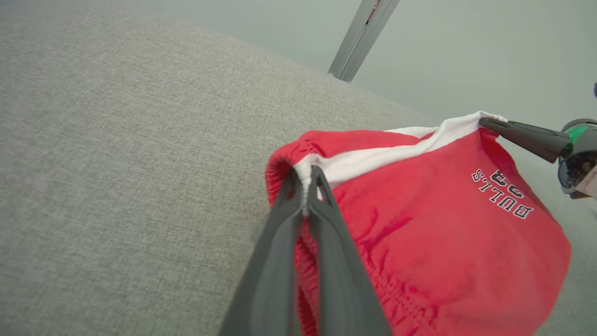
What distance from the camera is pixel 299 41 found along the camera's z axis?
571 mm

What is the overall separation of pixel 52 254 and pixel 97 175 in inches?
1.70

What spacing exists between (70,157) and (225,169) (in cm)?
8.7

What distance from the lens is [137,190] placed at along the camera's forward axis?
0.411 ft

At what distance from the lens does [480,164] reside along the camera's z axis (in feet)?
0.825

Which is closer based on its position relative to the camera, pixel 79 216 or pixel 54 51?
pixel 79 216

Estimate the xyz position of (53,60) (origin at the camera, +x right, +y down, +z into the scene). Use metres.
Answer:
(-0.190, -0.078, 0.165)

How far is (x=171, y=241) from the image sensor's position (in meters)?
0.115

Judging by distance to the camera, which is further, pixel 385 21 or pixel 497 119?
pixel 385 21

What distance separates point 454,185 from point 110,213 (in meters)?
0.266

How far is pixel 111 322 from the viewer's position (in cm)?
9.0

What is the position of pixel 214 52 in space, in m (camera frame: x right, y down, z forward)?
(-0.089, -0.116, 0.241)

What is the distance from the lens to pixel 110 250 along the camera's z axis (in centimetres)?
10.4

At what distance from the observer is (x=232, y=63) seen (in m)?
0.238

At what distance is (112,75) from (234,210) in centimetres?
15.0

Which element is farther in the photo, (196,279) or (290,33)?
(290,33)

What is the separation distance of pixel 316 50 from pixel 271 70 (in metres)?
0.381

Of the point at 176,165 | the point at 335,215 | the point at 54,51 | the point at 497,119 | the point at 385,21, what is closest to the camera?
the point at 335,215

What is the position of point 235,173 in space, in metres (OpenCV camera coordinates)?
(-0.042, 0.009, 0.153)

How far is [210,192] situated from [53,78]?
0.147 metres

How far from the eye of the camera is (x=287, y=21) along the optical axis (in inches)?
21.30

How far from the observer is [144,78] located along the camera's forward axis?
0.182m

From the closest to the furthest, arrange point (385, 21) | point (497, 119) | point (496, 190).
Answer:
point (496, 190) → point (497, 119) → point (385, 21)
